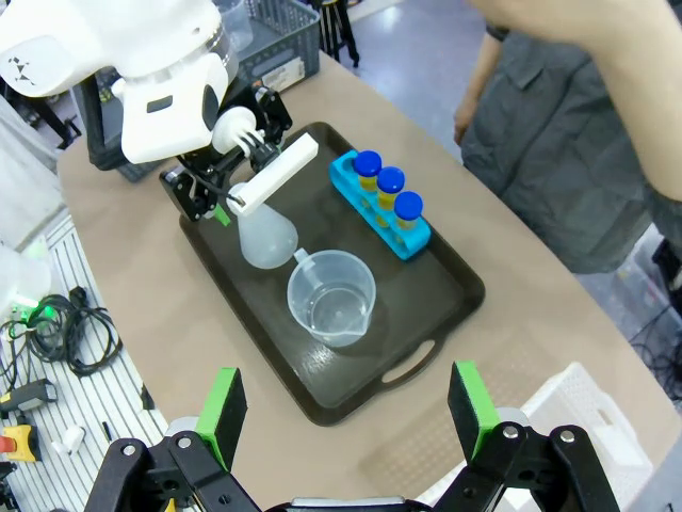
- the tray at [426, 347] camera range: 19.2in
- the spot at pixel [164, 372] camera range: 20.0in
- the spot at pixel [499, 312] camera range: 19.9in
